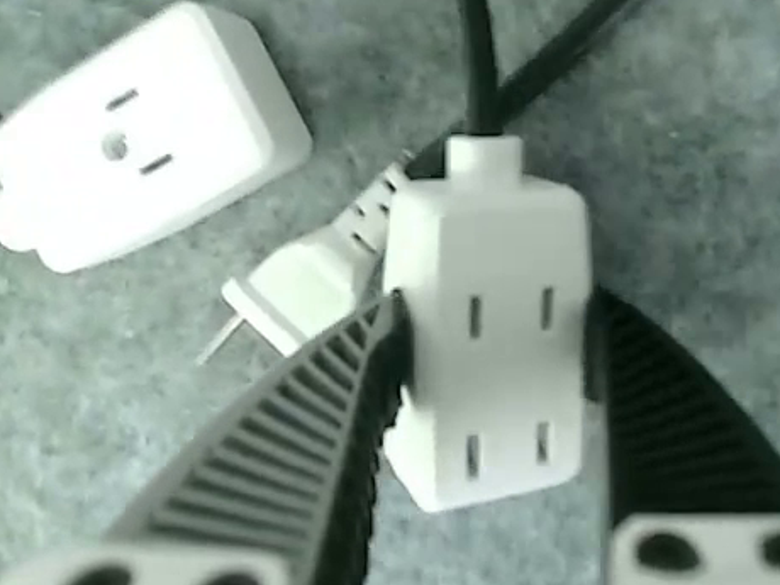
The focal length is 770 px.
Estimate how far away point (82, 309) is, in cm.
15.0
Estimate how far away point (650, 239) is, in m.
0.121
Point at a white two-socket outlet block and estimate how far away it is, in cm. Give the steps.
Position in the image: (480, 384)
Endpoints: (488, 136), (488, 501)
Size in pixels = 501 − 136 = 365 px
Real size ≈ 5.1 cm
Distance from the camera = focal length × real size ÷ size in pixels = 770 × 5.1 ÷ 365 = 10.8 cm
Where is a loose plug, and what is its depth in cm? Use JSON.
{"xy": [302, 284], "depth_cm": 12.6}
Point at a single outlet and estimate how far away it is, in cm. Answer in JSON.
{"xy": [133, 153], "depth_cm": 12.1}
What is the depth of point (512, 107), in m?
0.121
